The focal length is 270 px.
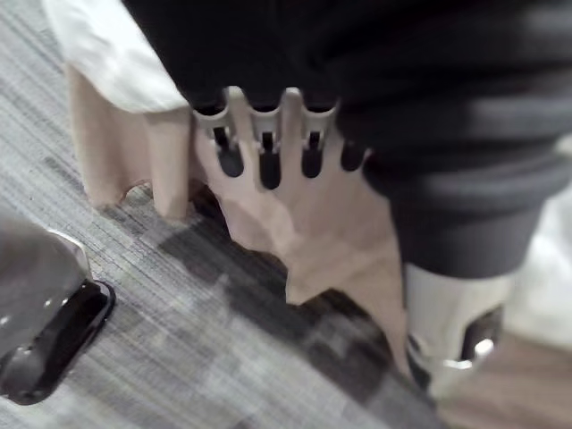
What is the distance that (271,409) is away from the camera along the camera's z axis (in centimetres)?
48.4

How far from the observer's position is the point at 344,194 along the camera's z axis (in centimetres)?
19.5

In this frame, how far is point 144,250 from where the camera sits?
474mm

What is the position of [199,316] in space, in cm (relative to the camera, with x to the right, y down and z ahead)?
(-16.7, 16.7, 48.1)

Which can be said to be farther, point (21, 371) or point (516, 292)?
point (21, 371)

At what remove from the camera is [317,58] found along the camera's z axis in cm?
6.2

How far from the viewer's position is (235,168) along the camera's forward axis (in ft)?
0.546

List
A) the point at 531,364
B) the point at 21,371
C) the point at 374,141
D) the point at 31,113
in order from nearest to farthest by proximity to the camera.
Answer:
the point at 374,141 < the point at 531,364 < the point at 21,371 < the point at 31,113

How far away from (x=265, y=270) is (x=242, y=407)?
238 millimetres

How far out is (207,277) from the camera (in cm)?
50.3

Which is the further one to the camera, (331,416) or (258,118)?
(331,416)

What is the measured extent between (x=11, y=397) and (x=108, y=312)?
5.89 inches

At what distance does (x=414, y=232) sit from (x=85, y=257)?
527 mm

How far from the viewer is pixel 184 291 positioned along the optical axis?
482 mm

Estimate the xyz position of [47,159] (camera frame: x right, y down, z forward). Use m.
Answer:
(-0.414, -0.107, 0.454)

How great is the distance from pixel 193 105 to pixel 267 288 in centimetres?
46.5

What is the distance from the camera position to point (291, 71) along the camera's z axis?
0.244ft

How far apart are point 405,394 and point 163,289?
552mm

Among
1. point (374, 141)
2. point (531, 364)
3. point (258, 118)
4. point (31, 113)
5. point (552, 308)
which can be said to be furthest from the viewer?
point (31, 113)

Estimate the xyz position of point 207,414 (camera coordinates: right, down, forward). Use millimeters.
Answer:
(-143, 318, 450)

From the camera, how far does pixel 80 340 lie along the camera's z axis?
1.298 ft

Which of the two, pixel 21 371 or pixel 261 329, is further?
pixel 261 329

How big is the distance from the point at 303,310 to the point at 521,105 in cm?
54.1
